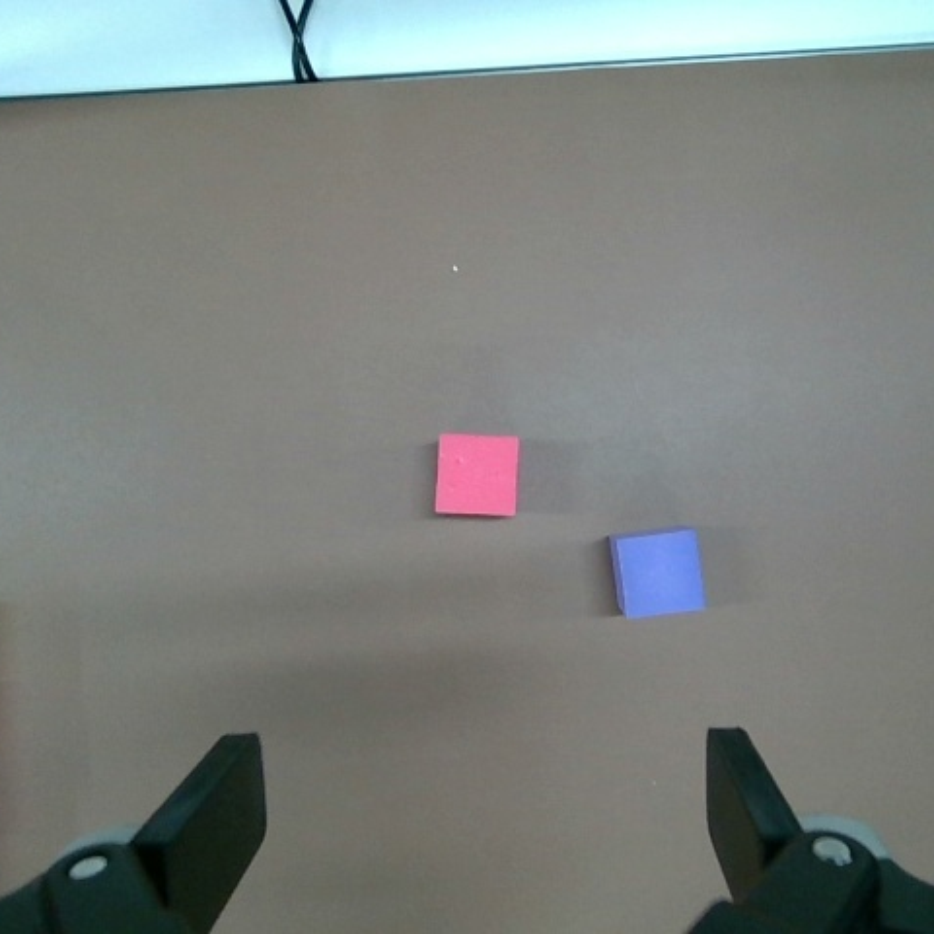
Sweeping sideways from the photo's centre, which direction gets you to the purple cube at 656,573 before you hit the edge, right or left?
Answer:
Right
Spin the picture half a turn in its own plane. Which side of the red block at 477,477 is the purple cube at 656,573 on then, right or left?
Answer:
Left
